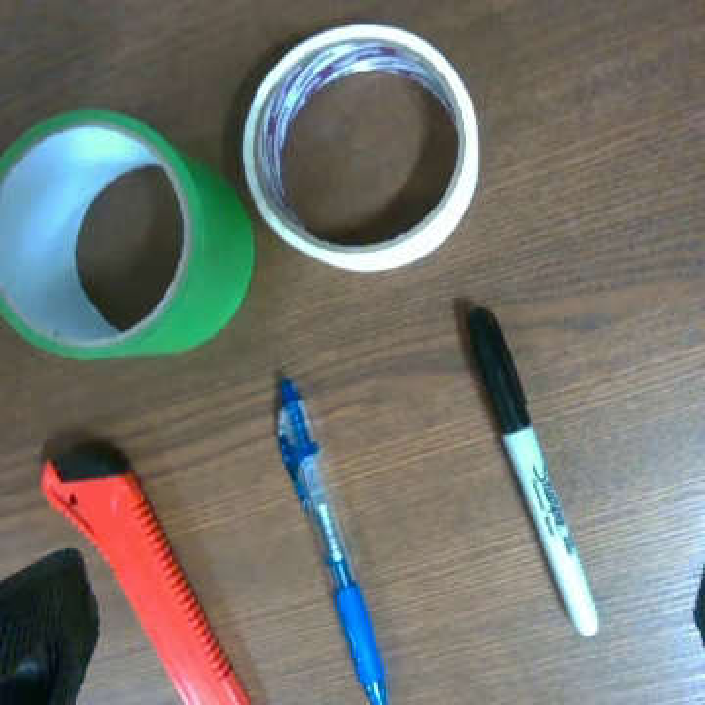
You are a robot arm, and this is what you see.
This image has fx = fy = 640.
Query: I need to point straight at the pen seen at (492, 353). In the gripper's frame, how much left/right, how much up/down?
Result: Right: 3.5 cm, down: 3.4 cm.
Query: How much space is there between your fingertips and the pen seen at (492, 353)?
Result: 16.3 cm.
